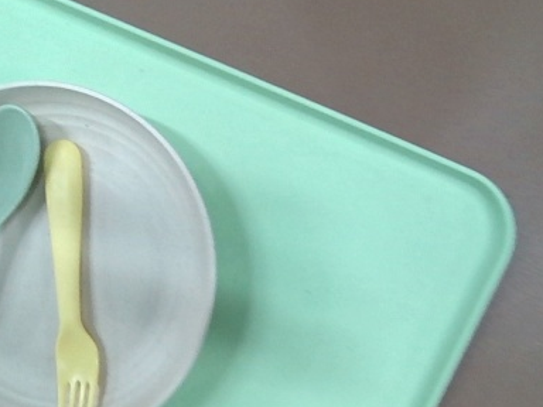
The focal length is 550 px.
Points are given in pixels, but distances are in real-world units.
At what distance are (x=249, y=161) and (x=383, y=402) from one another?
0.15m

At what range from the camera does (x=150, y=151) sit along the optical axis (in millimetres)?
304

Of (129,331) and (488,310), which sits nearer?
(488,310)

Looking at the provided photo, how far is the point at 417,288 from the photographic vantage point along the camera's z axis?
29.0 cm

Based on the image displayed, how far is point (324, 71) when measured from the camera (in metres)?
0.30

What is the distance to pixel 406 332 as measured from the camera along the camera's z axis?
289mm

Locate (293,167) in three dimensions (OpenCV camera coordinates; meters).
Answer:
(0.012, -0.019, 0.301)

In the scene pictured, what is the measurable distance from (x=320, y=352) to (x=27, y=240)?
0.586 feet

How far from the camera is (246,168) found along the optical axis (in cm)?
30.4

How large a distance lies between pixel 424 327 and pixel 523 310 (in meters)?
0.05

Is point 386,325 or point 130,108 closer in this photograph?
point 386,325

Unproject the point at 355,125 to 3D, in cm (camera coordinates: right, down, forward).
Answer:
(4.4, -4.1, 29.3)

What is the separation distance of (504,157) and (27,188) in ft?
0.84

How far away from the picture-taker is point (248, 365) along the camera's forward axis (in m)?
0.30

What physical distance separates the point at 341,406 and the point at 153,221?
147mm

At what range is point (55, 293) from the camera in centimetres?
31.3

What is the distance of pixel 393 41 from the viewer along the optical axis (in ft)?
0.98

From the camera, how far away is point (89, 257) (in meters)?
0.31

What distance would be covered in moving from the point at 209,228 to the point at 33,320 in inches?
4.98

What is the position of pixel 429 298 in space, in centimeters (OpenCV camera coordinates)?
(8.4, 5.1, 28.9)
